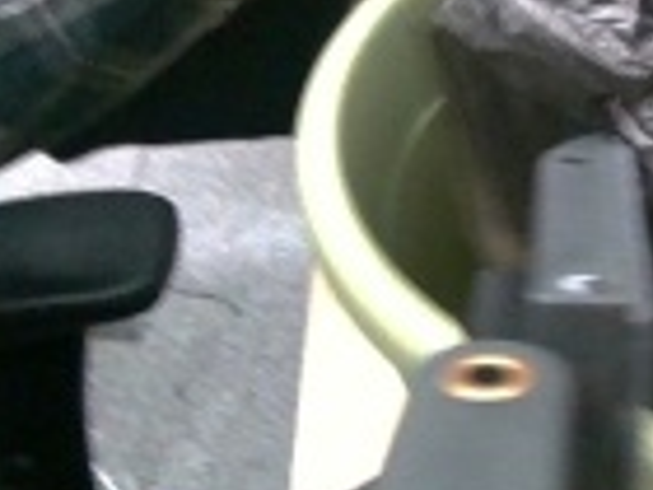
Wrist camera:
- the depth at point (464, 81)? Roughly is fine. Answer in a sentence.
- The distance from the camera to point (464, 81) is 18 cm.
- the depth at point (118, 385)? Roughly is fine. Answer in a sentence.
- The distance from the camera to point (118, 385) is 142 cm.
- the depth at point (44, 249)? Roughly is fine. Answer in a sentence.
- The distance from the camera to point (44, 249) is 54 cm.
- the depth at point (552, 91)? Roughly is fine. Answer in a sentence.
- The distance from the camera to point (552, 91) is 16 cm.
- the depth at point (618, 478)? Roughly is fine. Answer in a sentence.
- The distance from the camera to point (618, 478) is 8 cm.
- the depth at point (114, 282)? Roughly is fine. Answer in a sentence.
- The distance from the camera to point (114, 282) is 52 cm.
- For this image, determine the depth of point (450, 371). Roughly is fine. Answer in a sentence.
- Measured from the camera, point (450, 371) is 7 cm away.
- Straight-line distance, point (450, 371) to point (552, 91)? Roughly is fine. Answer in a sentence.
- In the real scene, point (450, 371) and point (552, 91) are separated by 10 cm, point to point.
